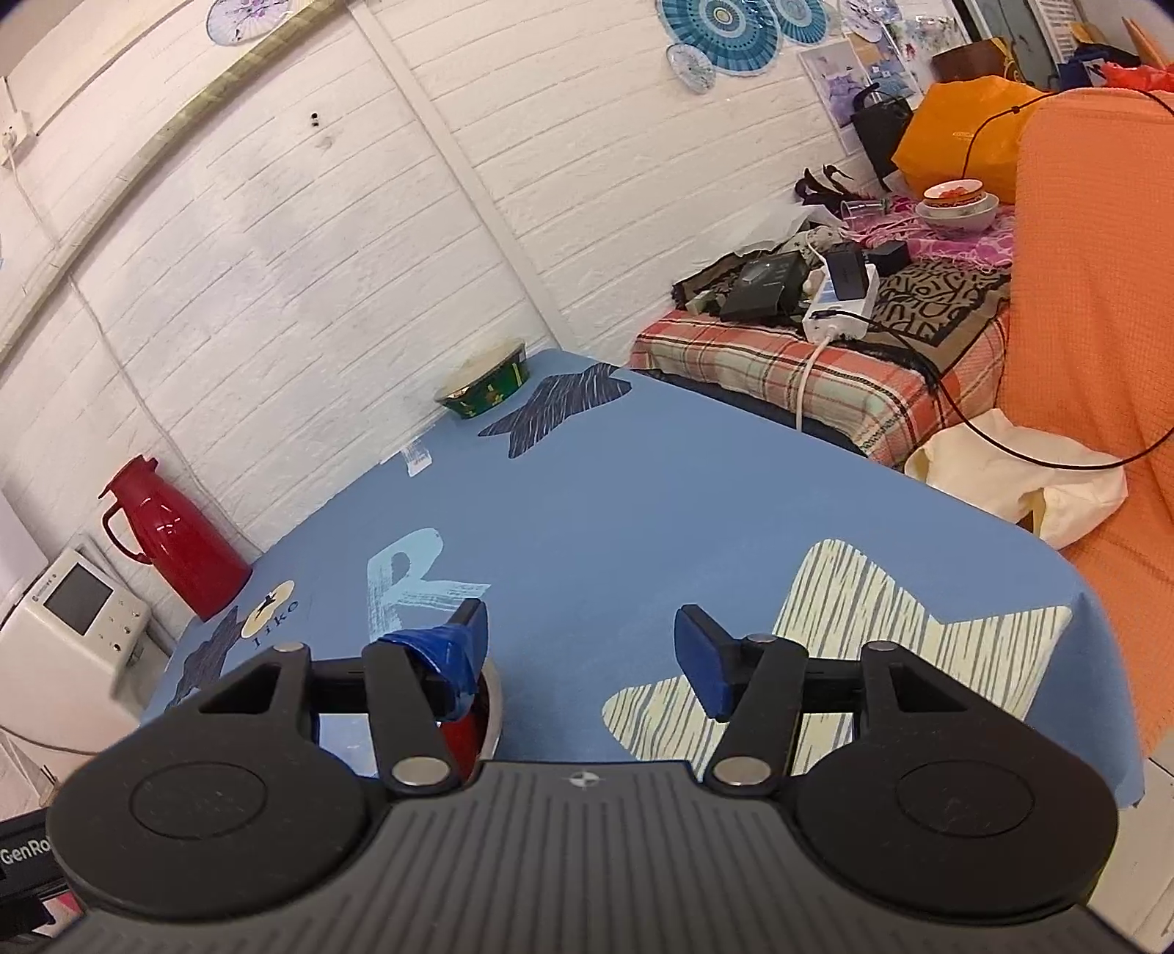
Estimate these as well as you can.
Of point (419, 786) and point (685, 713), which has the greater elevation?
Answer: point (419, 786)
